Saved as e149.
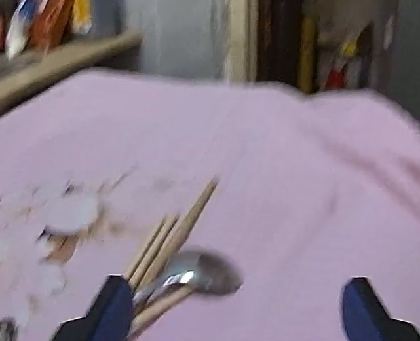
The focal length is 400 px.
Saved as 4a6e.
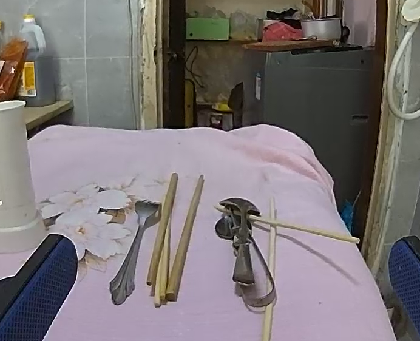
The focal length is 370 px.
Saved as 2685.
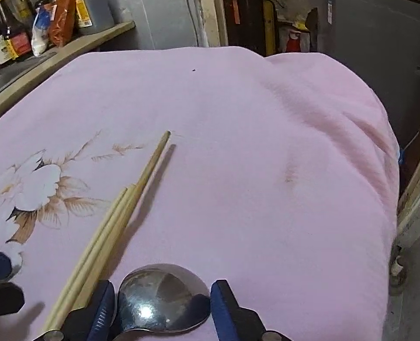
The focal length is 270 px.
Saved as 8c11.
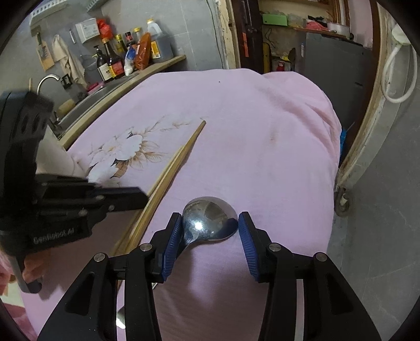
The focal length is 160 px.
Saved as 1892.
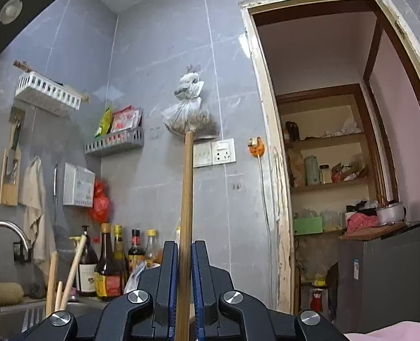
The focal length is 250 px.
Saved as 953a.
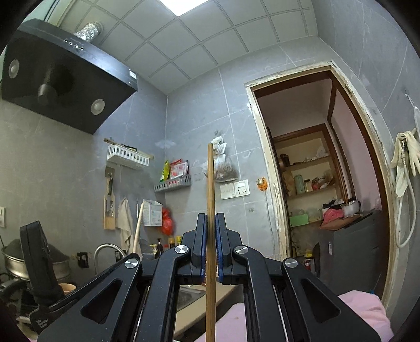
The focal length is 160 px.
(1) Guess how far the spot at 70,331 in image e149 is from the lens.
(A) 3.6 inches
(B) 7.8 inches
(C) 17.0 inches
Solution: A
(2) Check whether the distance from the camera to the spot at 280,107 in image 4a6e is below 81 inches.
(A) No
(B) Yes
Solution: B
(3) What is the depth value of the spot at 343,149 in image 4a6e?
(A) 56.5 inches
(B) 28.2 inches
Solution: A
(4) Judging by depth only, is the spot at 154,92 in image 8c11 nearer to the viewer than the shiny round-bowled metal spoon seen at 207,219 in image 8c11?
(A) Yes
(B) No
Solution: B
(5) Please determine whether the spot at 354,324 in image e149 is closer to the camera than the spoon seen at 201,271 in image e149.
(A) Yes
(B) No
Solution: A
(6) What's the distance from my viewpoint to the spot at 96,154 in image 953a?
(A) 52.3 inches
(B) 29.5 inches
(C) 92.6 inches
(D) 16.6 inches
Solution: B
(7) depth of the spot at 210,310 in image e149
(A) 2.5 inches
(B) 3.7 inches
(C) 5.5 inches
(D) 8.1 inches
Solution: D
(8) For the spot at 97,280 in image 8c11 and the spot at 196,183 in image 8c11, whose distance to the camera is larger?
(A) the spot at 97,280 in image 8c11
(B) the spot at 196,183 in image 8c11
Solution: B
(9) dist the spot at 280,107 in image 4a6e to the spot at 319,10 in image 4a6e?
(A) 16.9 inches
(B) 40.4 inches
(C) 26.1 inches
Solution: B
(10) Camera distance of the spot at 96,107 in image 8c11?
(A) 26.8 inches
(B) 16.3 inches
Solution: B
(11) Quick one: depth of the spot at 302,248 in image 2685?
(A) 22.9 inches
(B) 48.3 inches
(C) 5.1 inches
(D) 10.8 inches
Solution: C
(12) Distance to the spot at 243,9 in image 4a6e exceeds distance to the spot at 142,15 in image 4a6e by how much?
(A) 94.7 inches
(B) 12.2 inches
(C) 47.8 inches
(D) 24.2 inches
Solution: C
